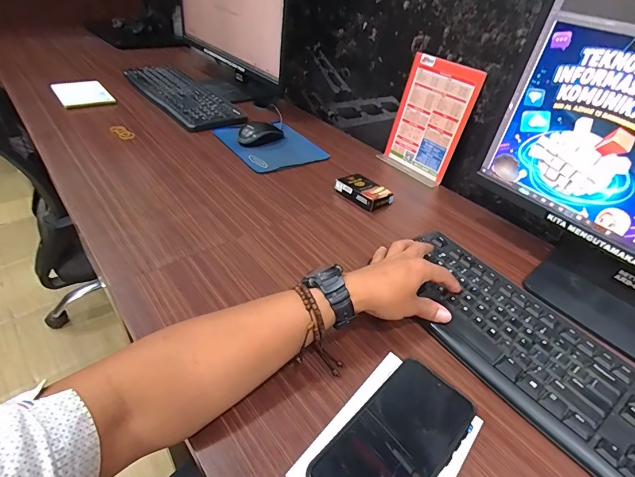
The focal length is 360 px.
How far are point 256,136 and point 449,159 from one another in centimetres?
39.9

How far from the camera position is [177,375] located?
0.289 metres

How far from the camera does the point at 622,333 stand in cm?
44.7

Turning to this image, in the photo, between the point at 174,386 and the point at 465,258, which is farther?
the point at 465,258

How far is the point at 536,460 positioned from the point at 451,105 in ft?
1.868

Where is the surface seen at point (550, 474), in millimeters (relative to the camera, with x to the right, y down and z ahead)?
(206, 209, 318)

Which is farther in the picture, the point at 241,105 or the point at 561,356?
the point at 241,105

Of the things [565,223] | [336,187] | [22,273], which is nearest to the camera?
[565,223]

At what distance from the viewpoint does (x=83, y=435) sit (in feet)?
0.800

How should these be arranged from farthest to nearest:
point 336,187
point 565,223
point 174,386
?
1. point 336,187
2. point 565,223
3. point 174,386

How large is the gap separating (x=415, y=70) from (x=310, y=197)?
338 mm

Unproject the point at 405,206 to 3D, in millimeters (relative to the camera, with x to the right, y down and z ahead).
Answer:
(164, -61, 670)

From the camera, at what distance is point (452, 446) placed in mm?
317

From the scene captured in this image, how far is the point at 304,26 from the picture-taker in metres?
0.939

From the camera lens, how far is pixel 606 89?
16.61 inches

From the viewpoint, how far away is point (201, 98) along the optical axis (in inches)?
36.51

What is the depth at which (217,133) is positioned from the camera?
0.805m

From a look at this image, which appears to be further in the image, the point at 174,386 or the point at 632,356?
the point at 632,356

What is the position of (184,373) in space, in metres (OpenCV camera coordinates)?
(-0.108, 0.110, 0.292)

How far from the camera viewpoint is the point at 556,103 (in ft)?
1.523

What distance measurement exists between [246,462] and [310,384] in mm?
91

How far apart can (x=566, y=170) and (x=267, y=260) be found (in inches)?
16.52

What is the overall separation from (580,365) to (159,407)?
42.3cm
